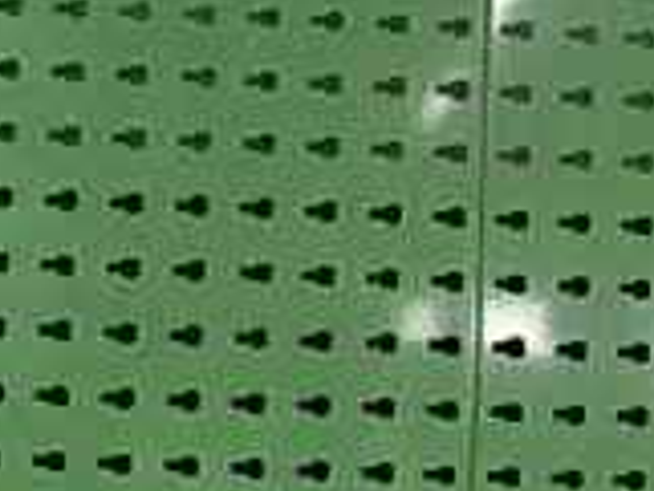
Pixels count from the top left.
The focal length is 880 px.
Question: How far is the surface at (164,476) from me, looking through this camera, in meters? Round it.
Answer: 0.65 m

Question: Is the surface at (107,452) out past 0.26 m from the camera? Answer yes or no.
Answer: Yes

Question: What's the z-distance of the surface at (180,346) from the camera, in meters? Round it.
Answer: 0.66 m

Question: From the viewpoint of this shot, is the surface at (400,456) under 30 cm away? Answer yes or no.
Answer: No

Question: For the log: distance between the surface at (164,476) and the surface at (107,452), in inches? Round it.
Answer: 2 in

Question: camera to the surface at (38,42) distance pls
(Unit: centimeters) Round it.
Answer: 67 cm

